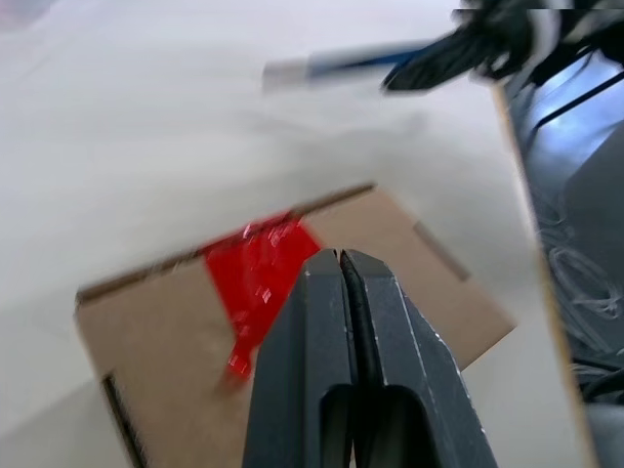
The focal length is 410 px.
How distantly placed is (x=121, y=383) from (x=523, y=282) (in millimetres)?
251

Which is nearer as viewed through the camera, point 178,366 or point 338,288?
point 338,288

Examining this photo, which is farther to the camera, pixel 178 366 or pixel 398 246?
pixel 398 246

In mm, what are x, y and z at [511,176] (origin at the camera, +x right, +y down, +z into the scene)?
(169, -49, 340)

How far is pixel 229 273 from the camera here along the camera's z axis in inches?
6.40

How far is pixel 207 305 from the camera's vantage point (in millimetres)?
153

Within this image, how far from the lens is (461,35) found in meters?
0.253

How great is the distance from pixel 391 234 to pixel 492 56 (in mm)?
146

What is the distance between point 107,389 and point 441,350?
0.114 metres

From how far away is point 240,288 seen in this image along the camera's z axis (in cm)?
15.9

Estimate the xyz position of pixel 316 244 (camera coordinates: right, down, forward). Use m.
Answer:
(0.002, 0.005, 0.181)

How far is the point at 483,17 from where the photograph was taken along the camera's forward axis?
9.57 inches

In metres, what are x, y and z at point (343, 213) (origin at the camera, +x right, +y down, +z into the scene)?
(0.016, -0.010, 0.200)

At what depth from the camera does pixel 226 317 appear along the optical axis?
0.150m

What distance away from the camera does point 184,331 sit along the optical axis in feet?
0.475

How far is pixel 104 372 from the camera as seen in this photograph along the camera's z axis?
133 millimetres

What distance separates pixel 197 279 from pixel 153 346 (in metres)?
0.031

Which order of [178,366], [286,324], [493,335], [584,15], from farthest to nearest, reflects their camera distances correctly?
[584,15] > [493,335] > [178,366] > [286,324]

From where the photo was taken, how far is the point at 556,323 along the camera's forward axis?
258 millimetres

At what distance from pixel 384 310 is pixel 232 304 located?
0.097 metres

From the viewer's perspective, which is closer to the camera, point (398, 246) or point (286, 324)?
point (286, 324)

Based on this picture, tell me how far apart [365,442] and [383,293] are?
25 millimetres

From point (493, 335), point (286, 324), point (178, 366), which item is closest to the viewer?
point (286, 324)
